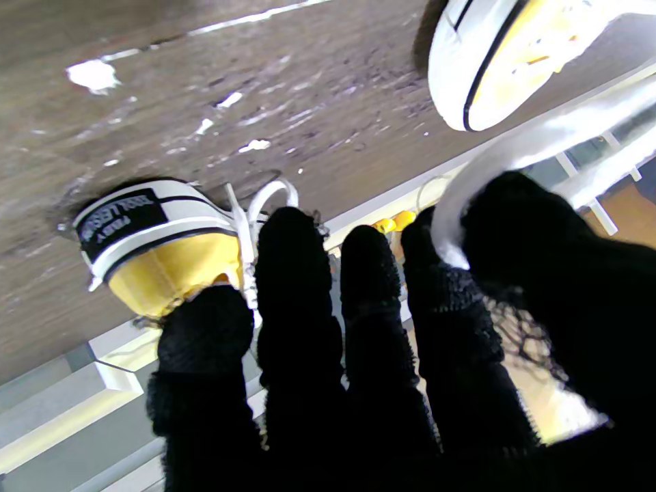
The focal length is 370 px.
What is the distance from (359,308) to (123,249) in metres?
0.125

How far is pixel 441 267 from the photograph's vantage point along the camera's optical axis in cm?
10.7

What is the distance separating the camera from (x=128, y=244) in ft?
0.605

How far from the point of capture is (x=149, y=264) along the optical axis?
7.36 inches

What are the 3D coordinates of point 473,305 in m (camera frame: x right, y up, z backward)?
(0.044, -0.018, -0.108)

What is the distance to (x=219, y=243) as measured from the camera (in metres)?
0.205

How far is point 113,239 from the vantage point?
0.605 feet

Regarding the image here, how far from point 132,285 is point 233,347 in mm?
118

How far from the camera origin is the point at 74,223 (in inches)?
7.64

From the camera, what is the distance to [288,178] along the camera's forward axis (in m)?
0.279

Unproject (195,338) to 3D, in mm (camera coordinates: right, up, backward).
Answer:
(-31, -22, -93)

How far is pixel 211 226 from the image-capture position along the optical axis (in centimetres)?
20.2

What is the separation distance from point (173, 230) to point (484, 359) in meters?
0.152

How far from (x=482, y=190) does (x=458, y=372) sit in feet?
0.175

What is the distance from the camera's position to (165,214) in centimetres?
18.9

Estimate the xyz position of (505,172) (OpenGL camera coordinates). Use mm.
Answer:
(41, 17, -83)
